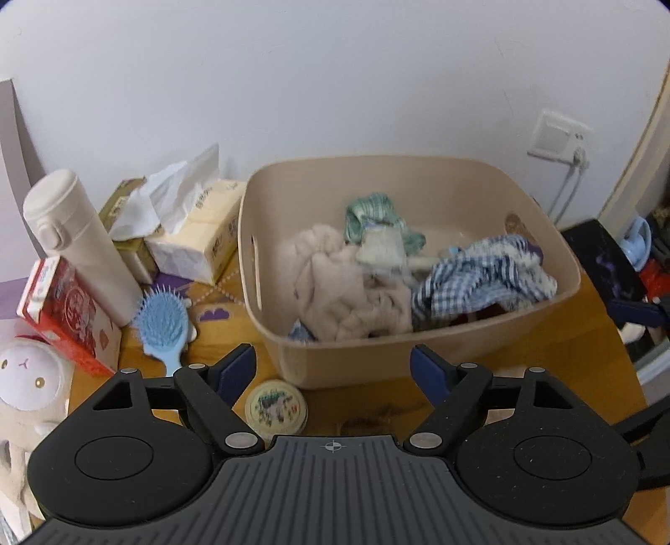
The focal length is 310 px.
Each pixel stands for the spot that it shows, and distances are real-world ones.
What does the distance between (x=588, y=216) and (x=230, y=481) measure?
889 millimetres

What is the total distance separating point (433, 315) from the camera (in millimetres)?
223

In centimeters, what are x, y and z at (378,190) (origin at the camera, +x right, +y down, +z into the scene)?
(5.2, -9.6, 34.3)

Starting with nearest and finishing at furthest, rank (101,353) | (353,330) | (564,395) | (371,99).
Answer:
(564,395) → (353,330) → (101,353) → (371,99)

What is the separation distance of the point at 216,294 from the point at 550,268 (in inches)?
14.34

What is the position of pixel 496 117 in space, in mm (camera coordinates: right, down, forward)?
(248, -238, 382)

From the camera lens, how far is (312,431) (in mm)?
249

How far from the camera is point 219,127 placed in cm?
34.4

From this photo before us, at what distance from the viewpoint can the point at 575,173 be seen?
470 mm

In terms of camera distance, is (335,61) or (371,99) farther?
(371,99)

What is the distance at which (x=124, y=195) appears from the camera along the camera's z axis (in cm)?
32.9

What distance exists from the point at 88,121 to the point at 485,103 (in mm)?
550

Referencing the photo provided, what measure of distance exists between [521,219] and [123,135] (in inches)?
19.91

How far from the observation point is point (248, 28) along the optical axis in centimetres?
25.4

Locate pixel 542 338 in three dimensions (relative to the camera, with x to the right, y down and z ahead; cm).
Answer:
(25.8, 7.8, 31.6)

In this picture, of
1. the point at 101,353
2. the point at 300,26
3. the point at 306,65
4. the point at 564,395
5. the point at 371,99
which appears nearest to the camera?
the point at 564,395

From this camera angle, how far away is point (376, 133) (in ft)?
1.280

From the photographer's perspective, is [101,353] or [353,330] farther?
[101,353]

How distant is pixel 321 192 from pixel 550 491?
0.324m

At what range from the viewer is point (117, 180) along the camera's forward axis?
1.178 feet

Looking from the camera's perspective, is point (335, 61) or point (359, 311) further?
point (335, 61)

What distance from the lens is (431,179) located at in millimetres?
342

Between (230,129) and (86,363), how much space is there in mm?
318
